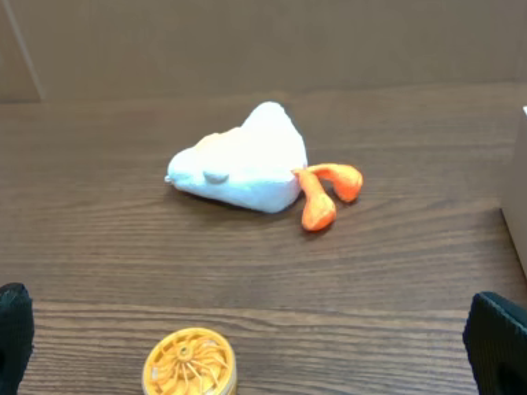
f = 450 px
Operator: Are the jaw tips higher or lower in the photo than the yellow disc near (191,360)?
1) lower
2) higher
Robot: 2)
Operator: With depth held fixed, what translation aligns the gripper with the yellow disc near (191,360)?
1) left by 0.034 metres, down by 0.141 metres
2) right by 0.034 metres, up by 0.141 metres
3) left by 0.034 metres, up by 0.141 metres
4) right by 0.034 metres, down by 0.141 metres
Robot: 1)
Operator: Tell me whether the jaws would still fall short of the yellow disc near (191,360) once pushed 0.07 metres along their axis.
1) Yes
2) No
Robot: 1)
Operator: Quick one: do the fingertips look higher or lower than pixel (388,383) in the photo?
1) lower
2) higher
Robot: 2)
